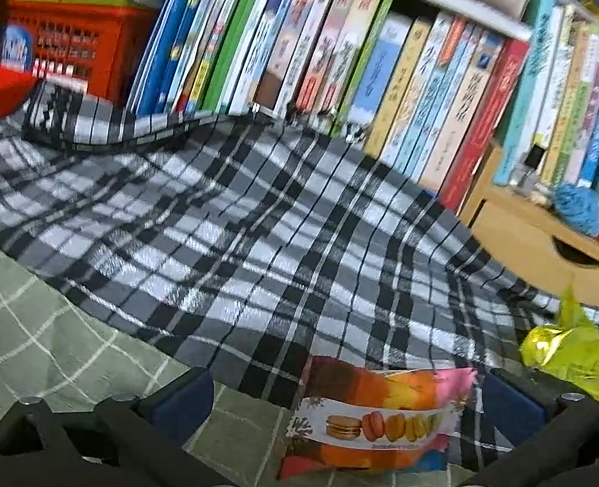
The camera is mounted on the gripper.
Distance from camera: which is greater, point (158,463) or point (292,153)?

point (292,153)

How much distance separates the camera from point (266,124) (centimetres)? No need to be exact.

39cm

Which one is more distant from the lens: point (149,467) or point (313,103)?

point (313,103)

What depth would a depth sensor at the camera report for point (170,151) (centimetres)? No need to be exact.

39cm

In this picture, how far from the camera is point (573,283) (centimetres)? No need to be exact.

37cm

